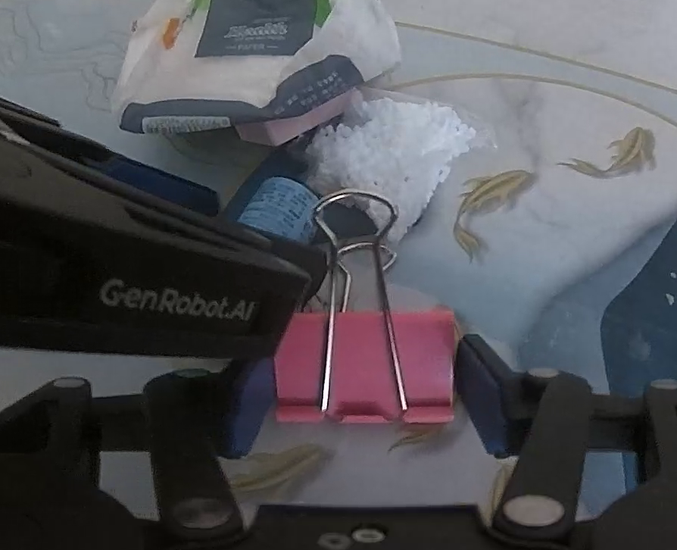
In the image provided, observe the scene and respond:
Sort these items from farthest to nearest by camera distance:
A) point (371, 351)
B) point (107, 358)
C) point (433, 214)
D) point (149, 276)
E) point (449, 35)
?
point (449, 35) > point (433, 214) > point (107, 358) > point (371, 351) > point (149, 276)

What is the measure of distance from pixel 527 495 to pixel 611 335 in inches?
5.07

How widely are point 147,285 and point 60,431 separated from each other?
2.7 centimetres

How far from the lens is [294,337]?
142 millimetres

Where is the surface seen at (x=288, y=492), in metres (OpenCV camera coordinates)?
(-0.015, 0.062, 0.153)

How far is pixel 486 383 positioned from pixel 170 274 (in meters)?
0.066

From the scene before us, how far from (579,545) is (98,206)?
0.079 metres

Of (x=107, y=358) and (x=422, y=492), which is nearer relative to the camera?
(x=422, y=492)

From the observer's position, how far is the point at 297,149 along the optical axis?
21.0 cm

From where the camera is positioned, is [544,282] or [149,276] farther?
[544,282]

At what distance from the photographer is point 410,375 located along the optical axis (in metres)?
0.138

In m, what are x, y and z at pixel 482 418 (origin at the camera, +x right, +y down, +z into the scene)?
(0.029, 0.030, 0.111)

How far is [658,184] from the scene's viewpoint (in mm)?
207

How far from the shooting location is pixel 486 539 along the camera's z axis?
0.056 meters

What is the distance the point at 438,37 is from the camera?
0.276m

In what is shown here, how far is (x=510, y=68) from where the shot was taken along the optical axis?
0.257m

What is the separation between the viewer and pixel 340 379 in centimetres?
13.9

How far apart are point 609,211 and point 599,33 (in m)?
0.139

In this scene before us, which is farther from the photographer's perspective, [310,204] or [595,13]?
[595,13]

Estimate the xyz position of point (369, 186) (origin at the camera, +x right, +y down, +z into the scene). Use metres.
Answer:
(0.011, -0.031, 0.196)

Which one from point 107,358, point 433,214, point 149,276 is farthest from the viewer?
point 433,214

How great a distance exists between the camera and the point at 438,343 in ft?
0.456

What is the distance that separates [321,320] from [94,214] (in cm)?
7.7
